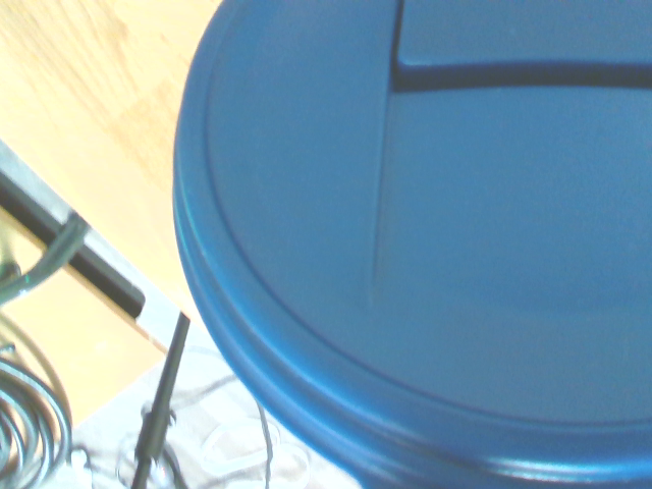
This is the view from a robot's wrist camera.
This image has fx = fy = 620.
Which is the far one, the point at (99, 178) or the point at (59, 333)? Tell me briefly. The point at (59, 333), by depth.
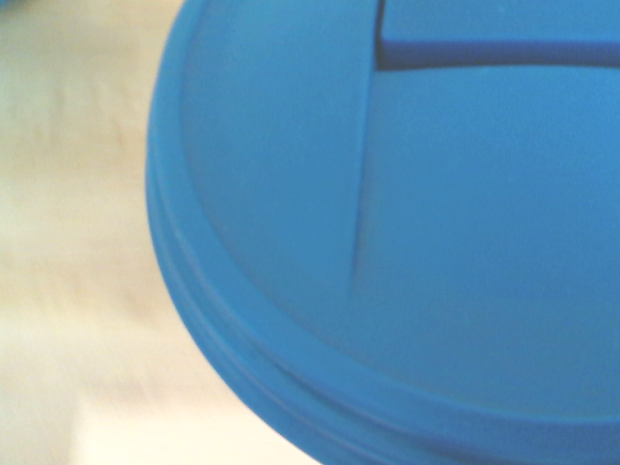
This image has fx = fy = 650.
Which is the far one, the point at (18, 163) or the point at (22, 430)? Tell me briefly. The point at (18, 163), by depth.
